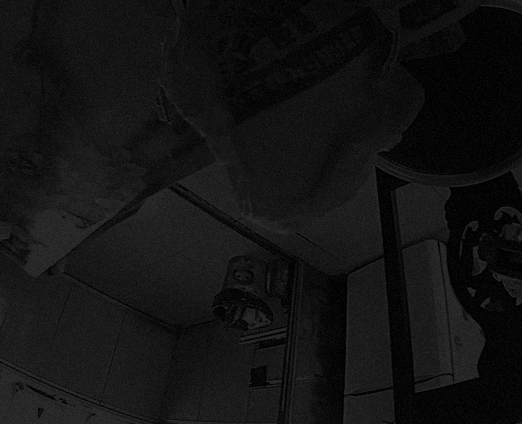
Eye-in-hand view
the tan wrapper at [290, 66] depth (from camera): 78mm
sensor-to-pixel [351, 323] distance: 1781mm
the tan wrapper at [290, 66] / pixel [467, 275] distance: 580mm
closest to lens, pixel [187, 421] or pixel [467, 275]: pixel [467, 275]
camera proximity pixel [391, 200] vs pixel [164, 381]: pixel [391, 200]
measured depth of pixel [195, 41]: 80mm
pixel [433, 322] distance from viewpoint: 1459mm
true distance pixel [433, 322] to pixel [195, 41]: 1598mm
